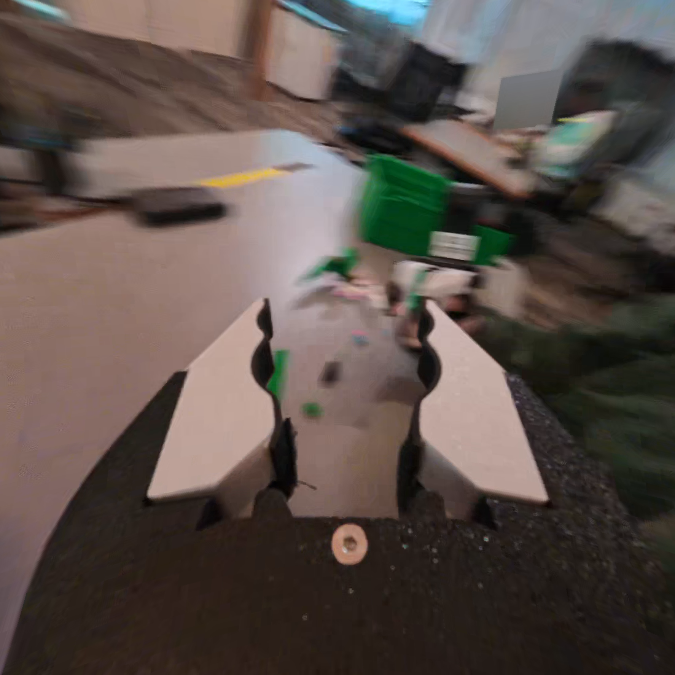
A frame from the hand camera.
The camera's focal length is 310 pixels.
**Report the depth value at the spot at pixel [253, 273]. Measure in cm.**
41.8 centimetres

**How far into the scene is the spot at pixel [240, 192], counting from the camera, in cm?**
54.8 centimetres

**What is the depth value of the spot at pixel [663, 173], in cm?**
445.7 centimetres

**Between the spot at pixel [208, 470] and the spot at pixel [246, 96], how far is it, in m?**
4.194 metres

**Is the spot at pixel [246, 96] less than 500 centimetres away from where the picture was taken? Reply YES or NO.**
YES

